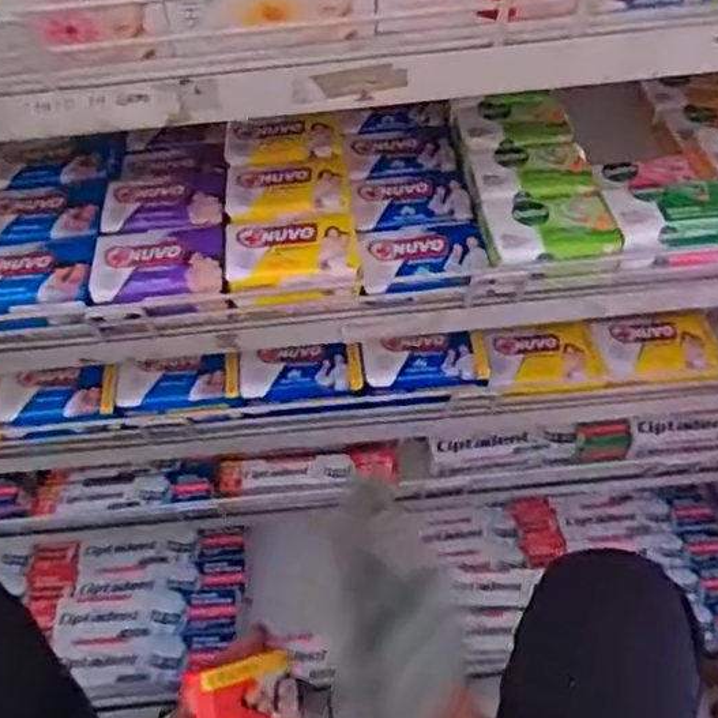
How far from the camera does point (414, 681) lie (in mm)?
321

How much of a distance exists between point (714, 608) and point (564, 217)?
25.40 inches

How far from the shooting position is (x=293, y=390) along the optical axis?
58.2 cm

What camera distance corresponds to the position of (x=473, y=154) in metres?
0.514

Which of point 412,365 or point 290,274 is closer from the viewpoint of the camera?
point 290,274

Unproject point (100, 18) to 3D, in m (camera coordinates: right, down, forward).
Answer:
(-0.116, -0.152, 0.311)

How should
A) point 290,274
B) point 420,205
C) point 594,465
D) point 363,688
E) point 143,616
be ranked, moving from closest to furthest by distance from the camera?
1. point 363,688
2. point 290,274
3. point 420,205
4. point 594,465
5. point 143,616

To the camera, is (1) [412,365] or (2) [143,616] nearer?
(1) [412,365]

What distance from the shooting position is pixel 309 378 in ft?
1.919

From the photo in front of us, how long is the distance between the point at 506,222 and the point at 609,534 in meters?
0.615

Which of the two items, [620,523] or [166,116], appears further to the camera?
[620,523]

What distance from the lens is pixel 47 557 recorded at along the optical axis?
92.9cm

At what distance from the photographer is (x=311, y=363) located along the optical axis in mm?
592

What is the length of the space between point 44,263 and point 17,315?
36 mm

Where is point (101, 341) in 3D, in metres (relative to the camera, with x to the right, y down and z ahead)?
(-0.173, -0.014, 0.494)

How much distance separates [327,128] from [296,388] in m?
0.197

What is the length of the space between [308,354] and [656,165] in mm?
287

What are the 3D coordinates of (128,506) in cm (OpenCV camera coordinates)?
(-21.4, 13.0, 70.3)

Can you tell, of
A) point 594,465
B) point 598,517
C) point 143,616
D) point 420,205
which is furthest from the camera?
point 598,517

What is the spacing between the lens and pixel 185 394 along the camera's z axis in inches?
22.81

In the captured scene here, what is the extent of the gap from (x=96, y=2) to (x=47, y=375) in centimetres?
34.8

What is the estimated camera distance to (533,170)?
507 millimetres

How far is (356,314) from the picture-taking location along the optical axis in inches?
19.57
